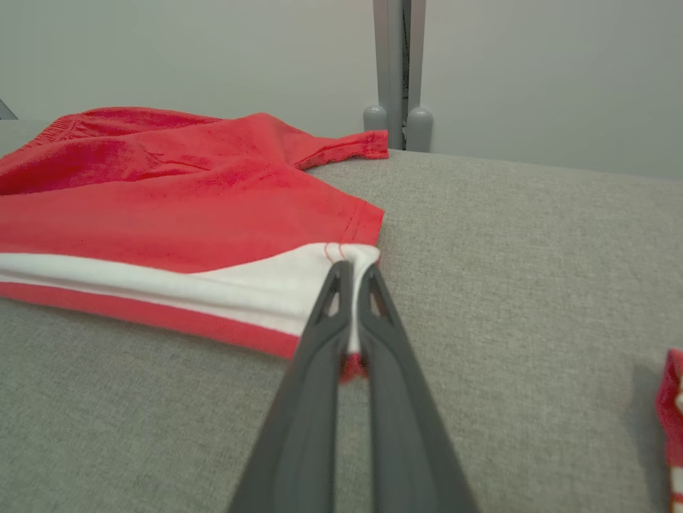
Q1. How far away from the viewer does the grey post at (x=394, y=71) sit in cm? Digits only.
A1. 48.8

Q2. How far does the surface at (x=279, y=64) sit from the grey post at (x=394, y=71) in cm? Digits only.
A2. 17.8

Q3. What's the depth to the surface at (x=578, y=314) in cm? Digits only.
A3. 17.0

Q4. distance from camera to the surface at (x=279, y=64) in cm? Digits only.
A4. 53.0

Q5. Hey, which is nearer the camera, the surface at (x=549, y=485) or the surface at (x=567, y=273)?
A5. surface at (x=549, y=485)

